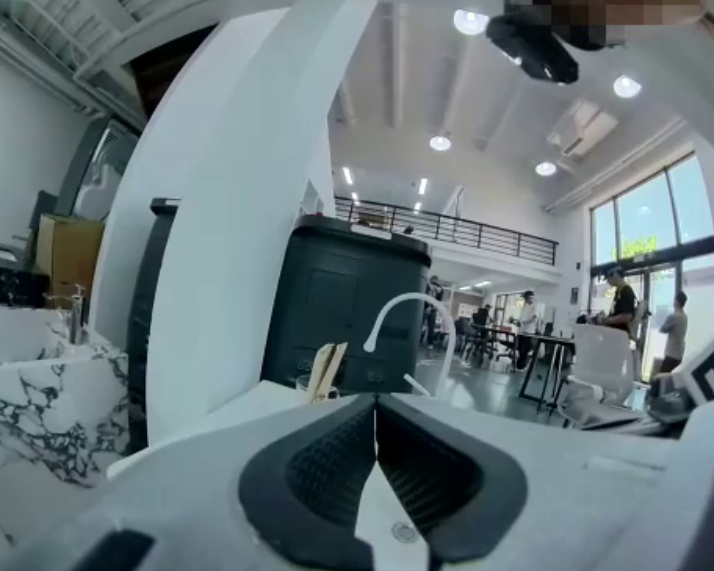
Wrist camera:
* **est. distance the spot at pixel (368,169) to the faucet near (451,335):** 19.5 feet
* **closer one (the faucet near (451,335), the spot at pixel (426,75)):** The faucet near (451,335)
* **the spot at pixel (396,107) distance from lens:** 15.6 feet
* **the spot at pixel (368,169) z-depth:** 18.4 feet
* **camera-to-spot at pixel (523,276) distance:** 17.3 feet
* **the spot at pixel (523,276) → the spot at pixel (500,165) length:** 9.9 feet
